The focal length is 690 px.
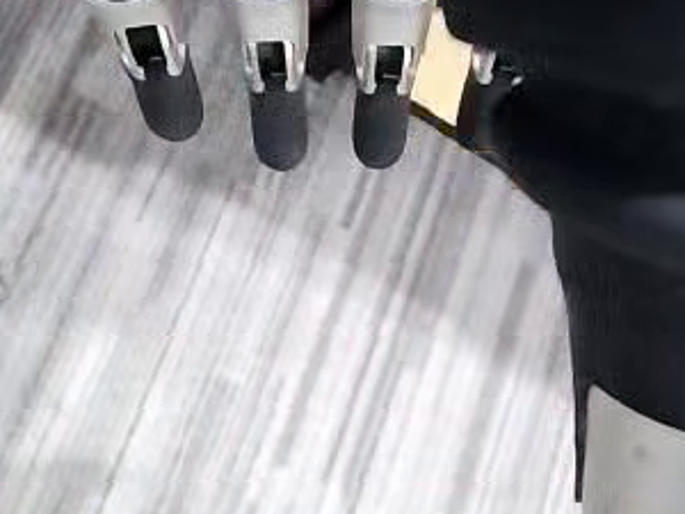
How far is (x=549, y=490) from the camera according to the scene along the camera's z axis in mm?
753

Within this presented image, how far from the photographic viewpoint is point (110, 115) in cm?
61.5

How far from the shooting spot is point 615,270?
66 millimetres

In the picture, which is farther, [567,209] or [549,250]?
[549,250]

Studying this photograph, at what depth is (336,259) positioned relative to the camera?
68.5 centimetres

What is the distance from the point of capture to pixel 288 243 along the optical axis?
0.67 metres

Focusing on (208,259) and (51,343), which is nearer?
(51,343)

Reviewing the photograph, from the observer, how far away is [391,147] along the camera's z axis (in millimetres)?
174

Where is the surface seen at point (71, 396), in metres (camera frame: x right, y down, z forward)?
(-0.225, 0.117, 0.569)

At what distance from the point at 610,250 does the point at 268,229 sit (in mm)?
603

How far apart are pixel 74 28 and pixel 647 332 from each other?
0.64 metres

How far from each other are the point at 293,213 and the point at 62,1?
26.4cm

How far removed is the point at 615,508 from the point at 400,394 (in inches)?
24.64

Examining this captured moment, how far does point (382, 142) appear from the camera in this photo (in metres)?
0.17

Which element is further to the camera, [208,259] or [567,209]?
[208,259]

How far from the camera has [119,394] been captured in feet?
1.92

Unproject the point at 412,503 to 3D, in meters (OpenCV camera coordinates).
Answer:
(0.071, 0.251, 0.680)

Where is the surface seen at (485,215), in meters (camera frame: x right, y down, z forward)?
(0.158, -0.044, 0.768)

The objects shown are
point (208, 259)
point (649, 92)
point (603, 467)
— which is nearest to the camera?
point (649, 92)

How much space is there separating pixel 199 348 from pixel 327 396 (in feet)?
0.44

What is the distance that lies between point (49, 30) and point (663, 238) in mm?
638

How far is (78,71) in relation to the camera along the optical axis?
60.9 centimetres

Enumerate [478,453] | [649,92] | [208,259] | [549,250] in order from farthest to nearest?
[549,250]
[478,453]
[208,259]
[649,92]
